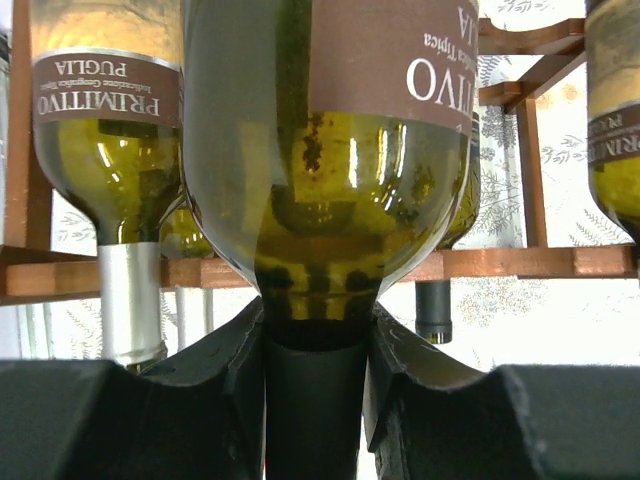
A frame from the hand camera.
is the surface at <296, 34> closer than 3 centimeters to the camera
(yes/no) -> No
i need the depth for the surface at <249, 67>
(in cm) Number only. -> 8.0
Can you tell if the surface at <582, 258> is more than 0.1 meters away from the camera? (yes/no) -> Yes
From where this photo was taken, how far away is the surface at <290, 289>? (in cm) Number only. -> 9.7
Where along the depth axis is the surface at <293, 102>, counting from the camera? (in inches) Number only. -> 3.2
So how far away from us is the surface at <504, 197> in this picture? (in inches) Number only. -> 18.6
